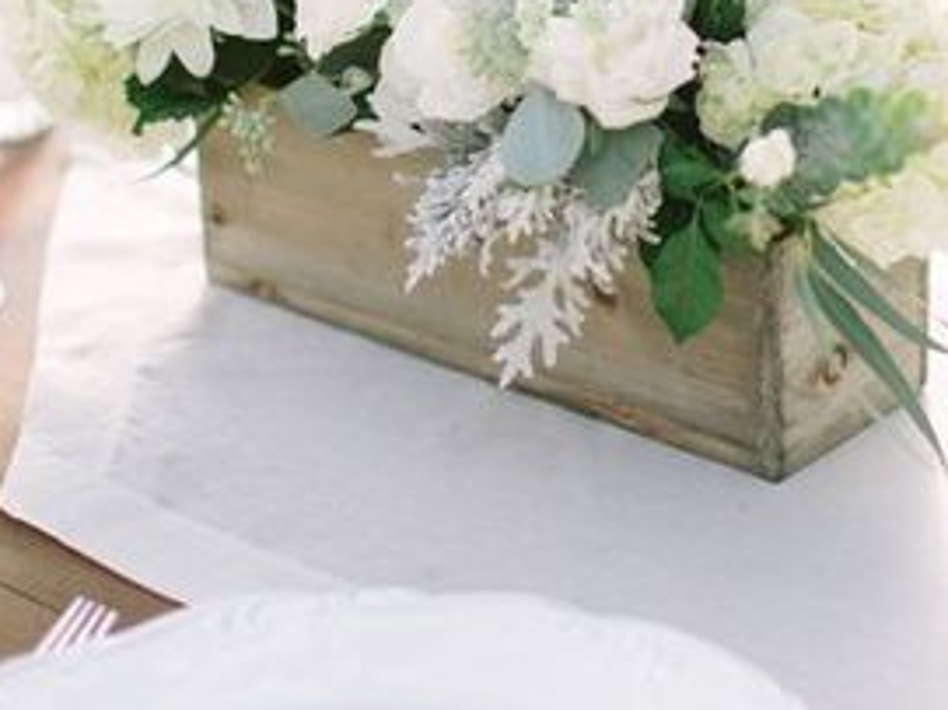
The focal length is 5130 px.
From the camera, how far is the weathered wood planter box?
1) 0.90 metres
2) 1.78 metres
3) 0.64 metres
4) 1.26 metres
2)
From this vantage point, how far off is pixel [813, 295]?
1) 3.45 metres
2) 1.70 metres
2)
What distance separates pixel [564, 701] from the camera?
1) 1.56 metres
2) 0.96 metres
1)
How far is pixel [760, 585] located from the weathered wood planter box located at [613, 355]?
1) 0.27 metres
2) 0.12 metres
2)
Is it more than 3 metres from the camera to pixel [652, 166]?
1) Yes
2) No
2)
